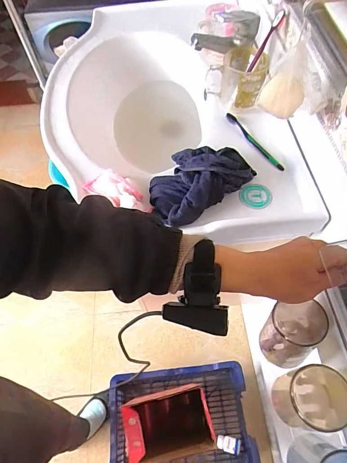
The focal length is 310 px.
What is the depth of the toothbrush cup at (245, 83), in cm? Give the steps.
Edges: (244, 46), (244, 110)
Actual size across the line of sight ≈ 12.8 cm
Size in the image = 110 - 46 = 64 px
Depth = focal length * actual size / size in the image = 310 * 12.8 / 64 = 62.0 cm
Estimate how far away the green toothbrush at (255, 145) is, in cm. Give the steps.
Edges: (226, 113), (282, 171)
Actual size across the line of sight ≈ 15.7 cm
Size in the image = sqrt((282 - 226)^2 + (171 - 113)^2) = 81 px
Depth = focal length * actual size / size in the image = 310 * 15.7 / 81 = 60.1 cm
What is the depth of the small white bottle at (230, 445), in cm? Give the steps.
Edges: (216, 441), (240, 448)
Actual size across the line of sight ≈ 7.9 cm
Size in the image = sqrt((240 - 216)^2 + (448 - 441)^2) = 25 px
Depth = focal length * actual size / size in the image = 310 * 7.9 / 25 = 98.0 cm
